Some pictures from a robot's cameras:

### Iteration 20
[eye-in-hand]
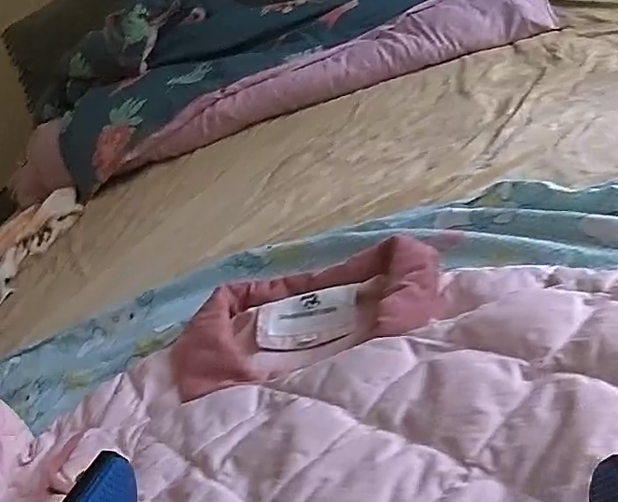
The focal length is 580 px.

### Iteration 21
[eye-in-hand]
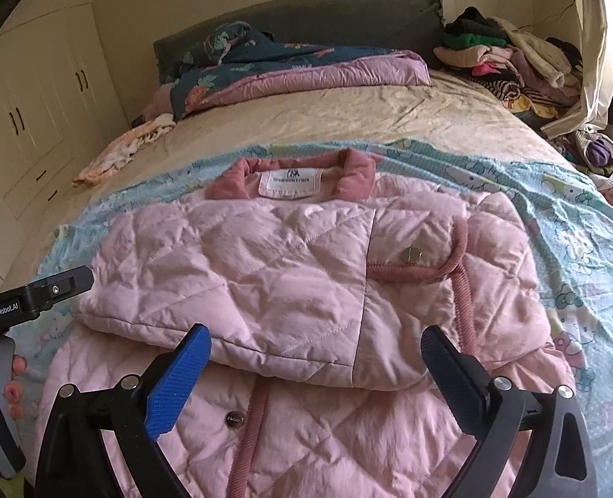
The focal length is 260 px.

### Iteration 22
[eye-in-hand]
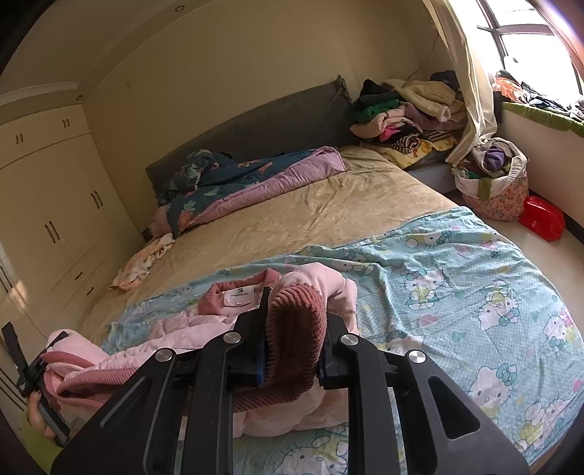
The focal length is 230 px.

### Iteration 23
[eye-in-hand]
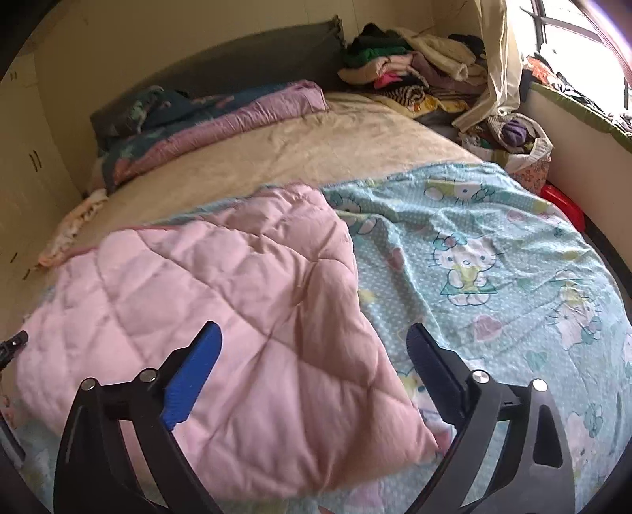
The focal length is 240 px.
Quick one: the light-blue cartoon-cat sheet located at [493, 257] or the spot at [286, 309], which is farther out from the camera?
light-blue cartoon-cat sheet located at [493, 257]
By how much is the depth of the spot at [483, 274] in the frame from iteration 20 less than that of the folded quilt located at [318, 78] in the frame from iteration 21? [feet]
1.6
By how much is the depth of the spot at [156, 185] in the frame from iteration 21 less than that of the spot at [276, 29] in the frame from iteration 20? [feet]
2.8
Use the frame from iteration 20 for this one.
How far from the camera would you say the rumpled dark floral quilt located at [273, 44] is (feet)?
4.3
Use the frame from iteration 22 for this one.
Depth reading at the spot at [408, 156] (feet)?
4.2
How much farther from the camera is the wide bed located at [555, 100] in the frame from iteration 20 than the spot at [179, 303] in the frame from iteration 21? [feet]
1.9
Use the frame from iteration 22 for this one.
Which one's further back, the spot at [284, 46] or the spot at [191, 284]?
spot at [284, 46]
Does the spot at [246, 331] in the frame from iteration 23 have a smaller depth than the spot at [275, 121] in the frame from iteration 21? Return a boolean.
True
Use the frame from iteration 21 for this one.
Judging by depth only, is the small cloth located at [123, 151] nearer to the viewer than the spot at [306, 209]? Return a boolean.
False
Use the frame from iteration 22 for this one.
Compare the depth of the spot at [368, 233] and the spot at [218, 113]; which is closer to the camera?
spot at [368, 233]
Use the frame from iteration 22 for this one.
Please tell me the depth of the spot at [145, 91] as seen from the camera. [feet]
5.6
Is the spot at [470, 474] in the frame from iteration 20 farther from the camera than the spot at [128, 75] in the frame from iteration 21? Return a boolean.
False
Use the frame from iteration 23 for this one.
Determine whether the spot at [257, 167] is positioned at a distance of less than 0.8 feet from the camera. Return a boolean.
False
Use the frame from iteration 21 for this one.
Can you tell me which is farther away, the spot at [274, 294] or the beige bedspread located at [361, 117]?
beige bedspread located at [361, 117]
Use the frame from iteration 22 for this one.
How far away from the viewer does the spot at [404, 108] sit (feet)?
4.0
